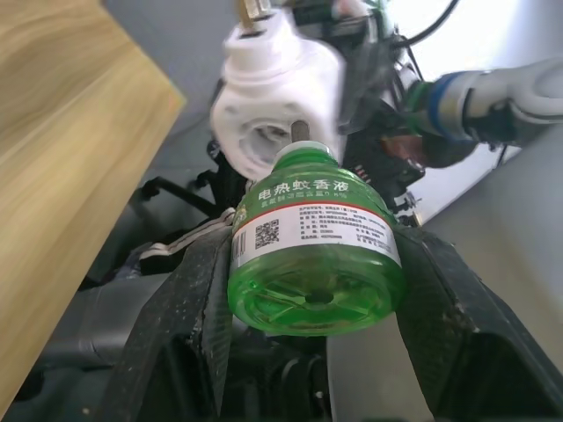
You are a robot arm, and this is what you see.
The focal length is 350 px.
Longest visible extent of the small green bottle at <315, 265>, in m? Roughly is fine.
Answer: 0.06 m
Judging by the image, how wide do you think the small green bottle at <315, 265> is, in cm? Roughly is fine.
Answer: 4 cm
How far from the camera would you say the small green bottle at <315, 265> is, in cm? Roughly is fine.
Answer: 7 cm
